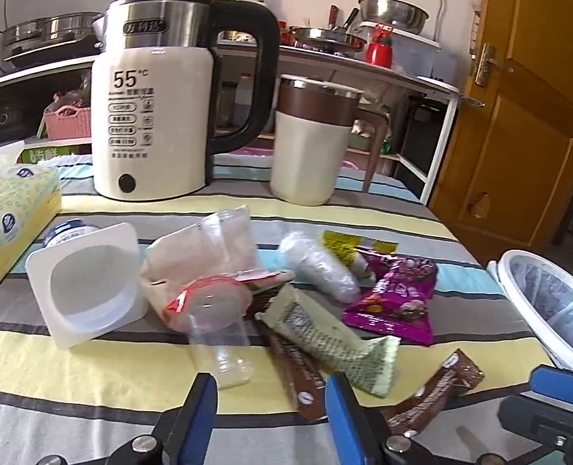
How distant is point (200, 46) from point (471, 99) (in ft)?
3.066

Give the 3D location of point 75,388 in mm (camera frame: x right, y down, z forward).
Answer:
(-107, 74, 126)

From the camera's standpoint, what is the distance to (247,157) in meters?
0.484

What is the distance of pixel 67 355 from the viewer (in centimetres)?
14.2

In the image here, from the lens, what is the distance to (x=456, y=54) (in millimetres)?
1224

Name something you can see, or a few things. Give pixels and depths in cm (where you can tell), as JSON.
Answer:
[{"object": "kettle", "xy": [153, 104], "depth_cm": 27.7}, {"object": "green wrapper", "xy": [330, 343], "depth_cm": 16.2}, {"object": "cream mug", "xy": [311, 141], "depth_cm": 32.4}, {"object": "white trash bin", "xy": [559, 311]}, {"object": "white yogurt tub", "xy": [84, 286], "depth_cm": 15.3}, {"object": "clear plastic cup", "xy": [218, 339]}]

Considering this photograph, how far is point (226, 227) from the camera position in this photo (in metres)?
0.187

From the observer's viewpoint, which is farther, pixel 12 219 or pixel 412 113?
pixel 412 113

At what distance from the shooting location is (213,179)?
0.395 metres

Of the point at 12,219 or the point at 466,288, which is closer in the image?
the point at 12,219

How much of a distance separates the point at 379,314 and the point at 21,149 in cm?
35.0

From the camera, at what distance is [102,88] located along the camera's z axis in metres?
0.265

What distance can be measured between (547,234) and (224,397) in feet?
5.880

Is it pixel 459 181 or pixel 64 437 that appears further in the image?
pixel 459 181

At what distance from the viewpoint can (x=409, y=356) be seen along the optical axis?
0.612 ft

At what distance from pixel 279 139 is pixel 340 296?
0.195 m

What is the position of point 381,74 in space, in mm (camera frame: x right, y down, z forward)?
(296, -509, 918)

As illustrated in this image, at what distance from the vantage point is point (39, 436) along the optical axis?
0.097 metres
